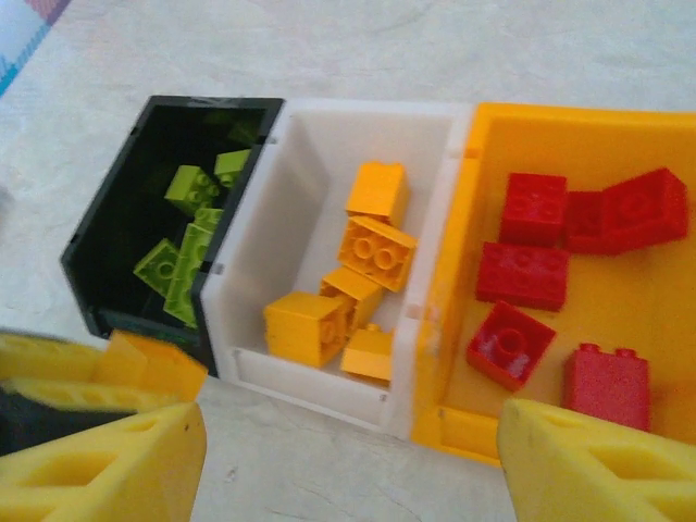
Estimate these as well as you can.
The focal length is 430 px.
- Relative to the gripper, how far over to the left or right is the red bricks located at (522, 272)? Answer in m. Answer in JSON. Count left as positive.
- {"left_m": -0.101}
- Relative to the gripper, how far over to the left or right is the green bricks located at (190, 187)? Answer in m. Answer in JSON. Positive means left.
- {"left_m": 0.123}
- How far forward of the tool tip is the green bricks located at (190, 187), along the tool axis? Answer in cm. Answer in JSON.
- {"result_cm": 26.1}
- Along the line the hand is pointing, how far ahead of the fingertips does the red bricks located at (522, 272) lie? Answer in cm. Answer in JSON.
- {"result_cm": 14.9}
